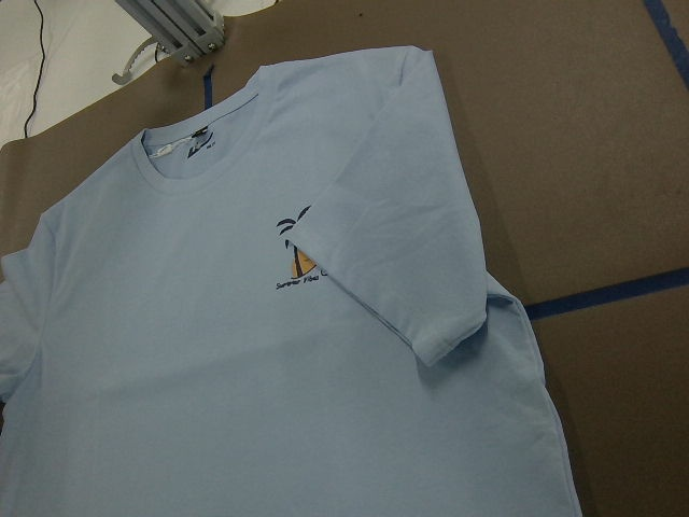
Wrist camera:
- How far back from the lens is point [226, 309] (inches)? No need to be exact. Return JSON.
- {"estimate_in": 17}
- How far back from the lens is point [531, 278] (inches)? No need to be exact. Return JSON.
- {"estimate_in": 13}
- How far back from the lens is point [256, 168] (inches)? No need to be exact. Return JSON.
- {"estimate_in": 19}
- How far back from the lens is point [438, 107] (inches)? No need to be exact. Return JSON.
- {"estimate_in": 16}
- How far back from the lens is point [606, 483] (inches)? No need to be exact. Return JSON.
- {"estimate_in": 11}
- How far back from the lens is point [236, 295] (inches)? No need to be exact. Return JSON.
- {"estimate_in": 17}
